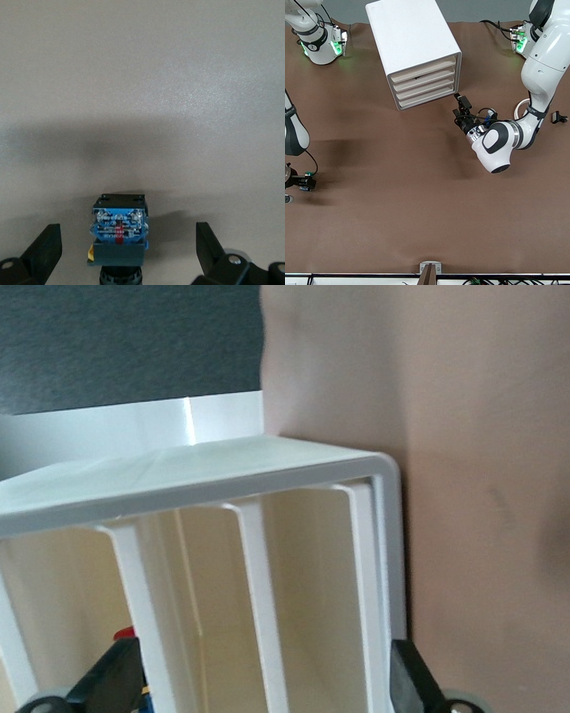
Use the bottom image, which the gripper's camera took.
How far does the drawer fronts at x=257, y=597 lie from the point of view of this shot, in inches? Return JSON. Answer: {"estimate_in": 9.5}
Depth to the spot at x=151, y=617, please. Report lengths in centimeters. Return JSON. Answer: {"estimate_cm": 22.8}
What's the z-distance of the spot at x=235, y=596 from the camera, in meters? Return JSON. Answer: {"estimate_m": 0.584}
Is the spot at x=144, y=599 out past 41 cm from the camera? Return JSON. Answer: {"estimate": false}
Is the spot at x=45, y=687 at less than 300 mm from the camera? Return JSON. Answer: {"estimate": true}
